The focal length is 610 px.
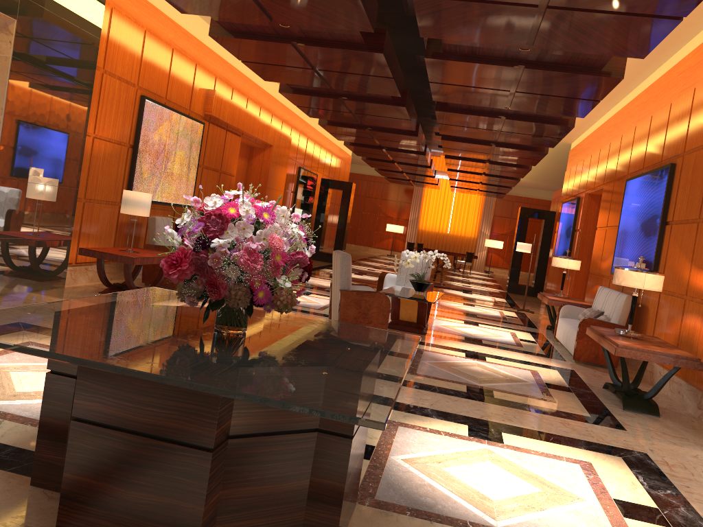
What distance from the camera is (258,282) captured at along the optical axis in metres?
2.50

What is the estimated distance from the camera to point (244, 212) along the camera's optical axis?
8.07ft

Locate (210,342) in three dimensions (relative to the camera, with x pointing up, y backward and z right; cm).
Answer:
(-41, -240, -56)

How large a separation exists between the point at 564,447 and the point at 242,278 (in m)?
2.89

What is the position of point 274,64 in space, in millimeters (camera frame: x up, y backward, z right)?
(2396, -8325, -1057)

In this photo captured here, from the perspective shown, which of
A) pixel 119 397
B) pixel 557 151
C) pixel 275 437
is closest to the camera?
pixel 119 397

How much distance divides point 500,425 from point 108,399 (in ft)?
10.4

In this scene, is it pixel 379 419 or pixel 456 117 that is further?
pixel 456 117

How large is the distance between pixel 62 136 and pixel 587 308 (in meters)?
7.26

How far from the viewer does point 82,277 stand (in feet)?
25.4

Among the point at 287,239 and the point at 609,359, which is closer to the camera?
the point at 287,239

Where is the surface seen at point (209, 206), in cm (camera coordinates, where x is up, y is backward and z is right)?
(14, -263, -61)

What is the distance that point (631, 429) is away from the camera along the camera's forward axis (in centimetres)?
490

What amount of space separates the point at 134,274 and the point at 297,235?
5.62 metres

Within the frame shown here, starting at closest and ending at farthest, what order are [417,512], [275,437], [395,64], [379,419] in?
[379,419]
[275,437]
[417,512]
[395,64]

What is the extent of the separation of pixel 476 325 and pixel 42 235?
6236 mm

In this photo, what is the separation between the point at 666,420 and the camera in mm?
5348

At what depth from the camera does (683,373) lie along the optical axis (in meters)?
6.00

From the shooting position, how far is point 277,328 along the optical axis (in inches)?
114

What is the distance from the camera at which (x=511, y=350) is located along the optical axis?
772cm

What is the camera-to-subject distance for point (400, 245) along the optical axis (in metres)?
29.6

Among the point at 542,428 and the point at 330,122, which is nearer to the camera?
the point at 542,428

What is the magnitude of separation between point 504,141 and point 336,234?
7670 mm
